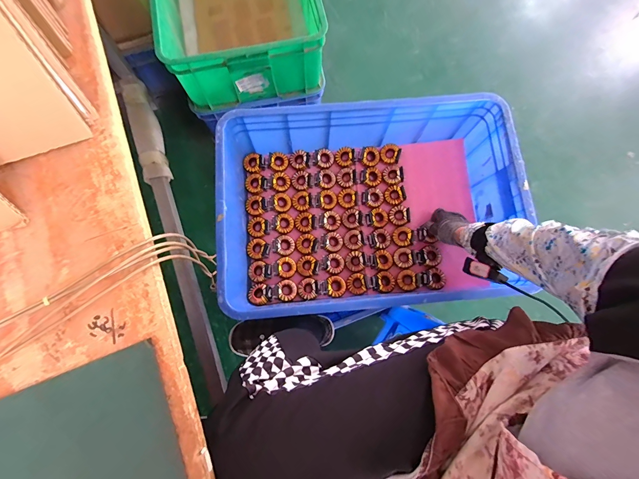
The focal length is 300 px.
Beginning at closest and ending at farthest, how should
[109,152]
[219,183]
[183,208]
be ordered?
1. [109,152]
2. [219,183]
3. [183,208]

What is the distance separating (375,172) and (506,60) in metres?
0.86

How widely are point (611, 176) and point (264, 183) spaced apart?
3.880ft

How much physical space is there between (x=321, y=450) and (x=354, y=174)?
56.9 cm

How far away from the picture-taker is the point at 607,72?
1056mm

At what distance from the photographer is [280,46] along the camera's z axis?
70.8cm

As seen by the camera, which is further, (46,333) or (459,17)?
(459,17)

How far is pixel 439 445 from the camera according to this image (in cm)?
29.6

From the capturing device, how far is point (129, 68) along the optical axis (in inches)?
35.33

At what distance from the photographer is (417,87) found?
1.18 metres

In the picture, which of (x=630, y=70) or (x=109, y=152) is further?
(x=630, y=70)

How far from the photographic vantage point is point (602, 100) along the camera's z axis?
1.01 m

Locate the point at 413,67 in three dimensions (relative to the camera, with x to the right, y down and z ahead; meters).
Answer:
(0.365, -0.666, 1.141)

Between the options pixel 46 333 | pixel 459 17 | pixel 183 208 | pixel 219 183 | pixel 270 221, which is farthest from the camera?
pixel 459 17

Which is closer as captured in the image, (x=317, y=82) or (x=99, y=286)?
(x=99, y=286)

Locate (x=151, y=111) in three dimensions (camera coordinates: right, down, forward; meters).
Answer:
(-0.521, -0.397, 0.914)

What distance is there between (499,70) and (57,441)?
1.49m

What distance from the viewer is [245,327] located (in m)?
0.67

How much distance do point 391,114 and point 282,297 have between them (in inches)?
18.03

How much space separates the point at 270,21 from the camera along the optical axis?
896 mm

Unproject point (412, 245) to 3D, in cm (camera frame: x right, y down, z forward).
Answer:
(22.1, 1.4, 70.1)

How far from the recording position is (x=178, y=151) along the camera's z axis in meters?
1.00

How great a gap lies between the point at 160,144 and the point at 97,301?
2.516 feet
